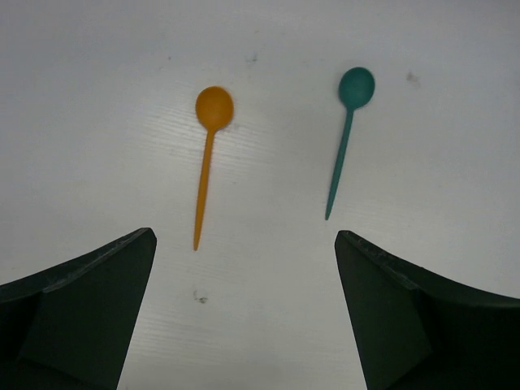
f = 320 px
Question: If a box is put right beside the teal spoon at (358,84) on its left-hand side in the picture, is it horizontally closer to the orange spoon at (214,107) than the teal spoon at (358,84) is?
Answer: yes

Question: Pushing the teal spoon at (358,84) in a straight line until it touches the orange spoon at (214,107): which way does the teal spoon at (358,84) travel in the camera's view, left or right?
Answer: left

